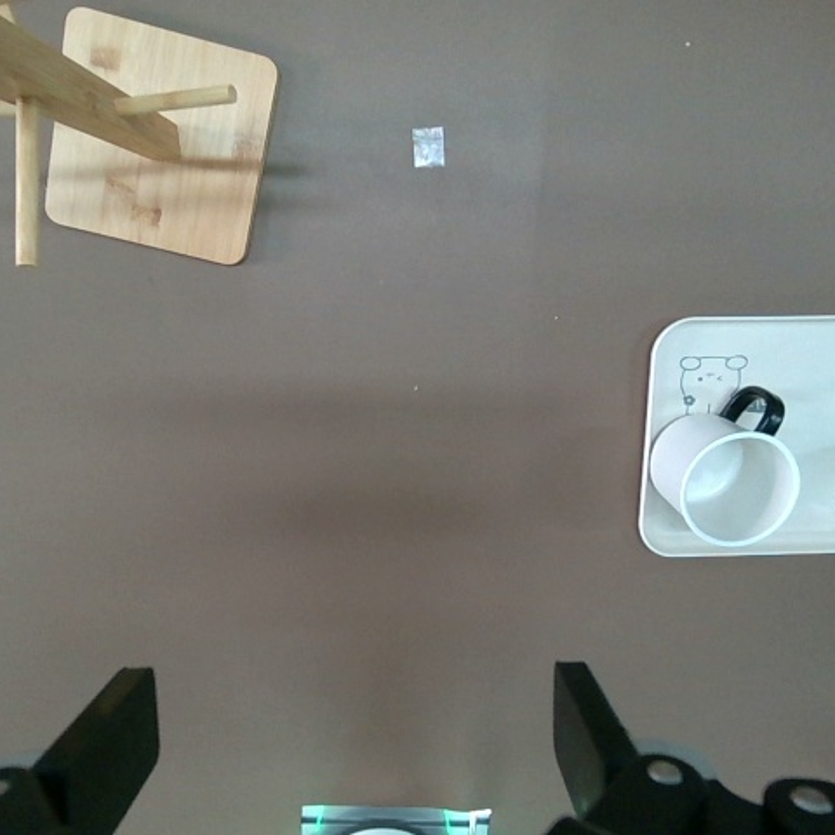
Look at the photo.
> Would the cup near (x=728, y=477) turn out too wide for fingers spreading to 2 inches? Reply YES or NO.
YES
> Centring the cup near (x=728, y=477) horizontally in the frame: does it need to travel right or left?
left
> Which way, right or left, should the black loop handle near (x=747, y=395) be shifted to be centred horizontally in the image?
left
